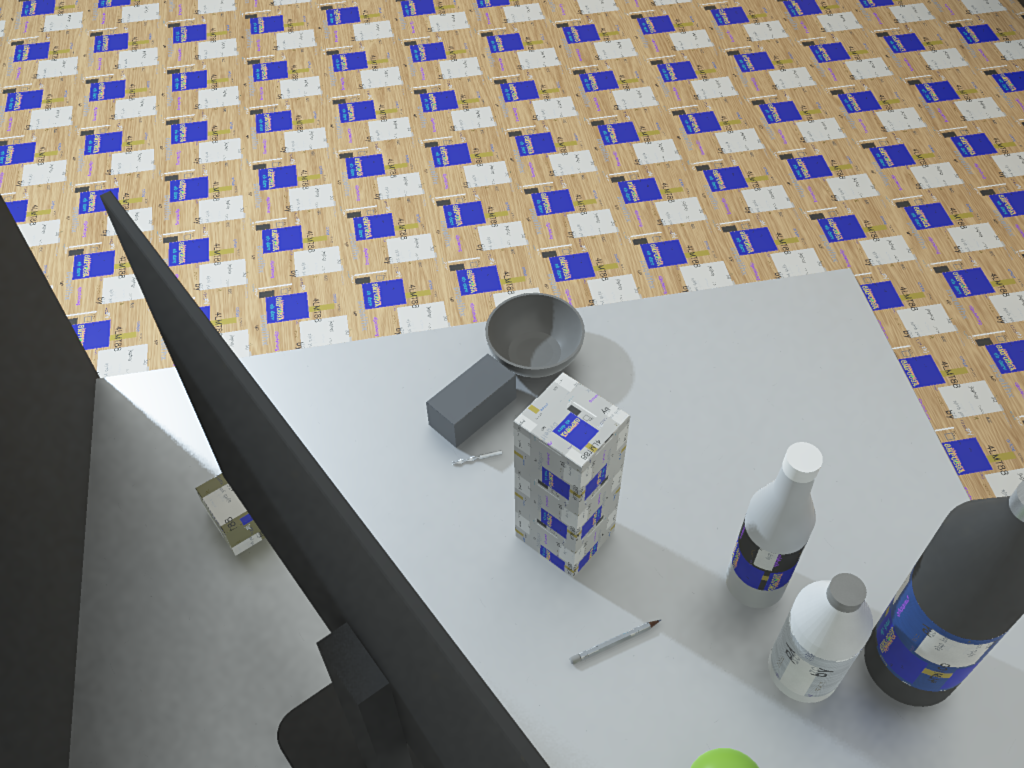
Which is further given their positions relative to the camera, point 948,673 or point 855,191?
point 855,191

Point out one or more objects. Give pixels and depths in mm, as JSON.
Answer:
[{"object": "bowl", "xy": [535, 334], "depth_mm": 1244}]

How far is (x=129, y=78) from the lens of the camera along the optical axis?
2759 mm

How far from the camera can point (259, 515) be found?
0.872 metres

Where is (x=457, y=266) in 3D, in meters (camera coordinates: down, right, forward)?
(-0.264, -0.123, 2.340)

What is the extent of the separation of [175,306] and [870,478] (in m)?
0.777

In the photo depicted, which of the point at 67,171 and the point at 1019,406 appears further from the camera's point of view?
the point at 67,171

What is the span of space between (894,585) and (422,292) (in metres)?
1.433

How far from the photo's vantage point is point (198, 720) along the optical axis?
3.195ft

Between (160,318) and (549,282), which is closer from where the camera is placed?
(160,318)

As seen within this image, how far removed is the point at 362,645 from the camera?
2.368ft

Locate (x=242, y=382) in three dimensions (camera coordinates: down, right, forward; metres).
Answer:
(-0.001, -0.153, 0.590)

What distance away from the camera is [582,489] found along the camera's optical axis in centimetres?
92.2

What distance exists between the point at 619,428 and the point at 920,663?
33.4 cm

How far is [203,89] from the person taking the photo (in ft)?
8.951

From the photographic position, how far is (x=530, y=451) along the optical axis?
934 millimetres

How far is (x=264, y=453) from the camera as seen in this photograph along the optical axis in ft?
2.147

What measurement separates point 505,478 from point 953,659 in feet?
1.551
